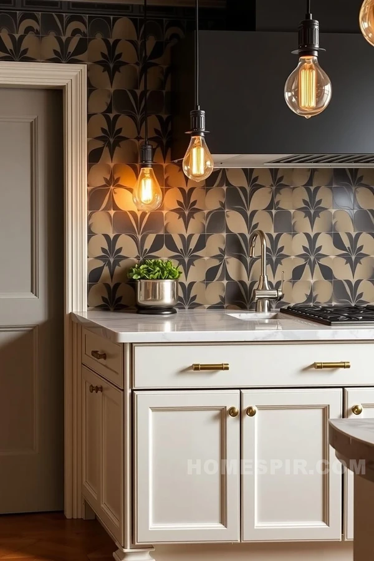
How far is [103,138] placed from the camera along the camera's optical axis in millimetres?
3174

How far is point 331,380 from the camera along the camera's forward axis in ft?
8.10

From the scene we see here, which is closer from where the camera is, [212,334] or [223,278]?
[212,334]

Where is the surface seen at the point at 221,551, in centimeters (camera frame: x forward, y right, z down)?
(252, 12, 95)

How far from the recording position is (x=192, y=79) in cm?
279

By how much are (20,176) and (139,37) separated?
0.81 meters

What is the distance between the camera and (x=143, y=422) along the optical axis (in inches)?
94.7

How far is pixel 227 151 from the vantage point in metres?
2.78

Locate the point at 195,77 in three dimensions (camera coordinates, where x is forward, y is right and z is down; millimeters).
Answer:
(2732, 32, -772)

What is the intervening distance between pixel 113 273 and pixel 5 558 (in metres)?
1.24

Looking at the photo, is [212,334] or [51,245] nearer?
[212,334]

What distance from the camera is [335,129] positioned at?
9.27 ft

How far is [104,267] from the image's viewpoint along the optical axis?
3.20 m

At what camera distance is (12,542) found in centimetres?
286

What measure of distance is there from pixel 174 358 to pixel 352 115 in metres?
1.22

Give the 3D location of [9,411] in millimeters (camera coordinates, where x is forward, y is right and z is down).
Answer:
(3193, -788, 580)

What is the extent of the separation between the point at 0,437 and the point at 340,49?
2178 mm

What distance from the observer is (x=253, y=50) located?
2771 mm

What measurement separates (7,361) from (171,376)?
3.55ft

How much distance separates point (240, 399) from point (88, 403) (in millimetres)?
811
